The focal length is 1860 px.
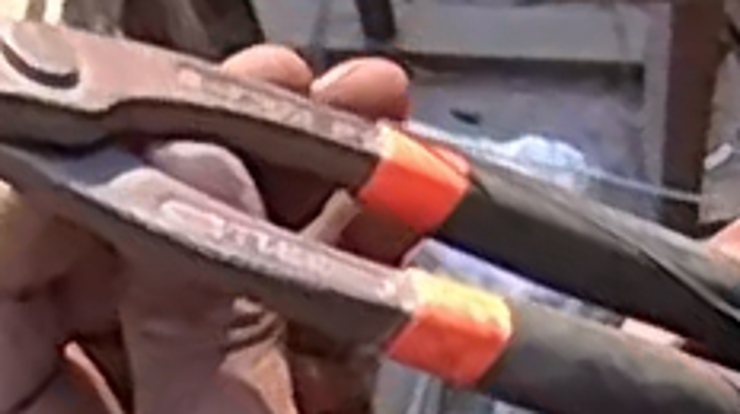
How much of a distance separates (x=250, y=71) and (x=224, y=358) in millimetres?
46

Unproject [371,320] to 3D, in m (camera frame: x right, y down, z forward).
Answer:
(0.000, 0.017, 0.279)

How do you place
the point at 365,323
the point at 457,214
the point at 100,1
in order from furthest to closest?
the point at 100,1, the point at 457,214, the point at 365,323

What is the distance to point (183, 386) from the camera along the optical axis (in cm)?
28.6

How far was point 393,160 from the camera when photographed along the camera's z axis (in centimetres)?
30.1

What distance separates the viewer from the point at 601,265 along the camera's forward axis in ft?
1.031

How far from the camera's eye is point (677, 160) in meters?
2.688

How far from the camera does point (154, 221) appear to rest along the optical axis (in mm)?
268

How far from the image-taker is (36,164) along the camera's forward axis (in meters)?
0.265

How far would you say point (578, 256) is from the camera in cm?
31.3

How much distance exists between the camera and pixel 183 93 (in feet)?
0.929

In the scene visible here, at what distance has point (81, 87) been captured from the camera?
266 mm

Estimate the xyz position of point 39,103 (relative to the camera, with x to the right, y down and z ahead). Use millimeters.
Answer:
(-45, -14, 261)

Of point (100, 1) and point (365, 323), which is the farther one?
point (100, 1)

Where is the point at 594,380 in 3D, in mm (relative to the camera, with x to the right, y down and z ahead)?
(35, 27, 290)

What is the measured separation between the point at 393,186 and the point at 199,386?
0.046m

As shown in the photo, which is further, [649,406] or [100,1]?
[100,1]

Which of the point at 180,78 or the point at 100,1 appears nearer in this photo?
the point at 180,78

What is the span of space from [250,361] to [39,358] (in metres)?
0.038

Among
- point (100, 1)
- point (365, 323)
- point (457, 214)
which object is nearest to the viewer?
point (365, 323)

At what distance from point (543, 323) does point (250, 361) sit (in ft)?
0.149

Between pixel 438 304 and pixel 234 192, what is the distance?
35 millimetres
